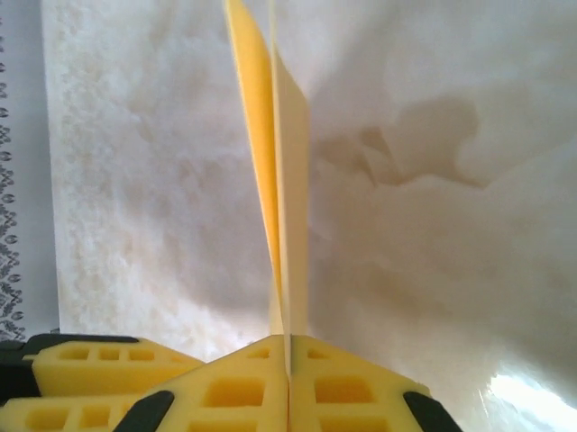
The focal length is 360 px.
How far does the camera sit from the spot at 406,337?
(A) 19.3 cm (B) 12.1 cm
(B)
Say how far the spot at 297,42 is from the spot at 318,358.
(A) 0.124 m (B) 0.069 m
(A)
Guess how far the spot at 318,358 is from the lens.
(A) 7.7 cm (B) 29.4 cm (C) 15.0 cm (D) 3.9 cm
(A)
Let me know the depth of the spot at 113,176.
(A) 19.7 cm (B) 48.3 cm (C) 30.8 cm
(C)
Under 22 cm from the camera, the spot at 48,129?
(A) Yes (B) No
(B)
